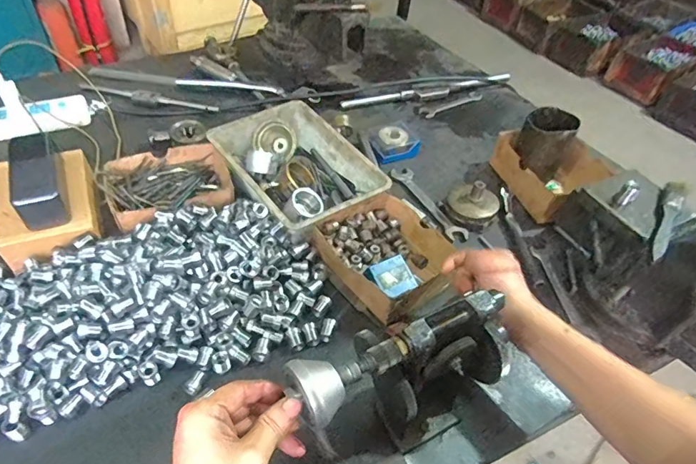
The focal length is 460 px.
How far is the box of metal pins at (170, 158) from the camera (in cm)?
67.4
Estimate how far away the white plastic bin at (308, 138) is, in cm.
69.2
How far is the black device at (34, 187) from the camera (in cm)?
59.5
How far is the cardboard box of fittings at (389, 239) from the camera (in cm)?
61.7
